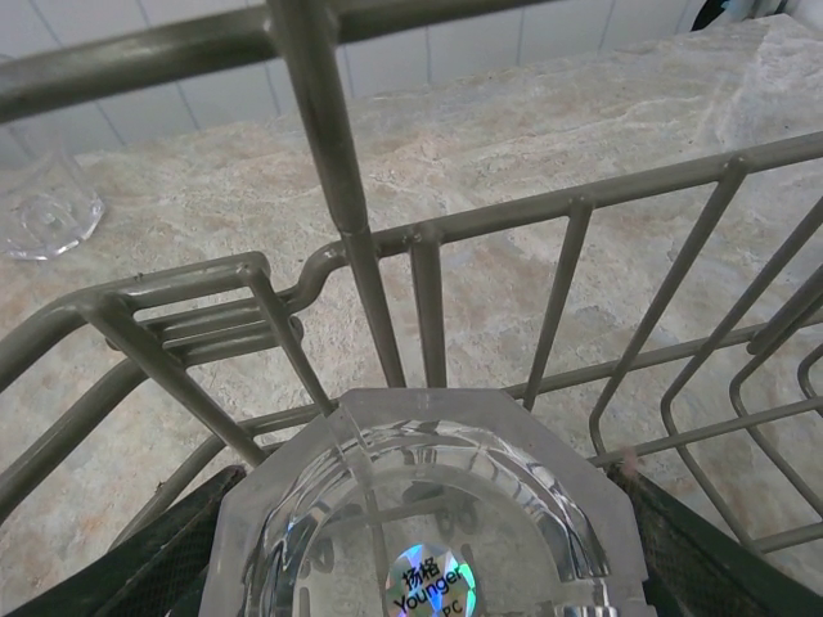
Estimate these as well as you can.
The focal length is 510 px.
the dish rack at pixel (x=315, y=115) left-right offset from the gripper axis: 1.3 centimetres to the left.
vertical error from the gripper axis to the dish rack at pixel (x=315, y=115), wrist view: 6.8 centimetres up.
